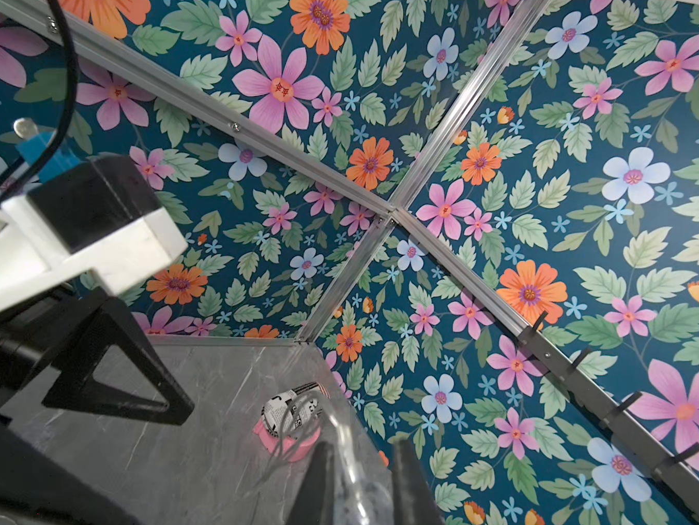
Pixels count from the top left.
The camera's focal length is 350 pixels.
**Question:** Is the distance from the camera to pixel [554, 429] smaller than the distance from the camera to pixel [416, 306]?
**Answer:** yep

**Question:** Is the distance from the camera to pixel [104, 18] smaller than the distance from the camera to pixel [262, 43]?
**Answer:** yep

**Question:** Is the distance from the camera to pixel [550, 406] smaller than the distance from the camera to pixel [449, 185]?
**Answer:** yep

